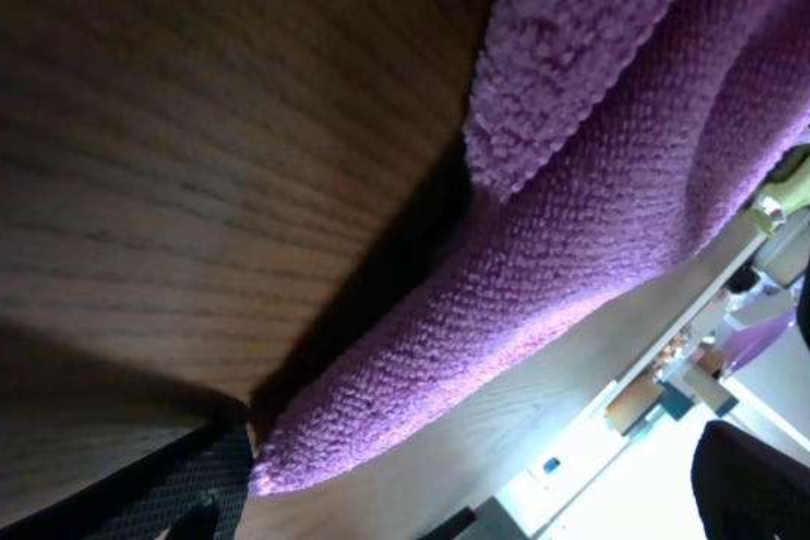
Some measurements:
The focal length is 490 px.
fingertips → the purple cloth seen at (647, 98) ... 70 mm
